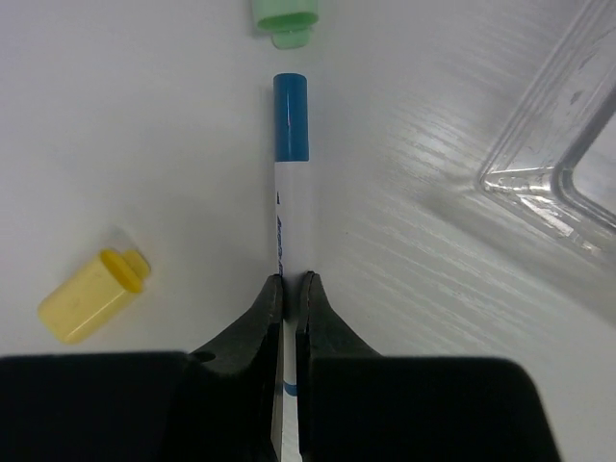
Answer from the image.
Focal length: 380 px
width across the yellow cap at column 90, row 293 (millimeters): 23
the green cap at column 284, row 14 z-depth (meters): 0.13
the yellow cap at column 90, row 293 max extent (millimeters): 46
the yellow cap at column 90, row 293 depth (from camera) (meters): 0.15
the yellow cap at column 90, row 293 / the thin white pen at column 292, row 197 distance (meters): 0.09
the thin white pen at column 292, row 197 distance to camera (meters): 0.14
